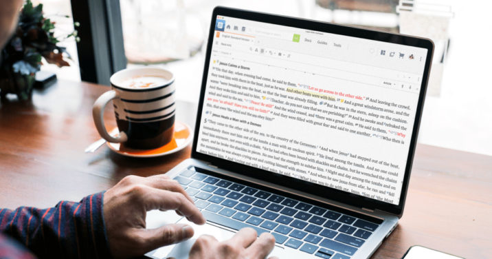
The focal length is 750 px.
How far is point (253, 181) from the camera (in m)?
0.951
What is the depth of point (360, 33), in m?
0.887
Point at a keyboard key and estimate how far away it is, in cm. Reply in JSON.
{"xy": [230, 222], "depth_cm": 87.3}
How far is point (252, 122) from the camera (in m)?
0.945
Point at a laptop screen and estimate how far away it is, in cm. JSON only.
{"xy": [312, 105], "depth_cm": 91.0}
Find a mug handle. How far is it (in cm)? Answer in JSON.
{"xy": [100, 119], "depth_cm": 99.8}
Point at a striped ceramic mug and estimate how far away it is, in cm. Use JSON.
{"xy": [139, 107], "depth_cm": 100.6}
